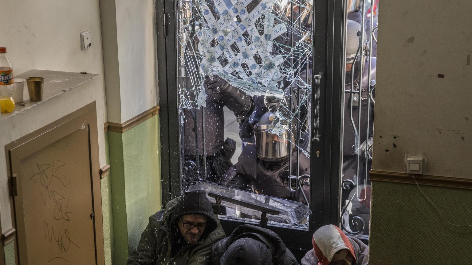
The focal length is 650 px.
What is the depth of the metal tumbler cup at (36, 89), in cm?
238.7
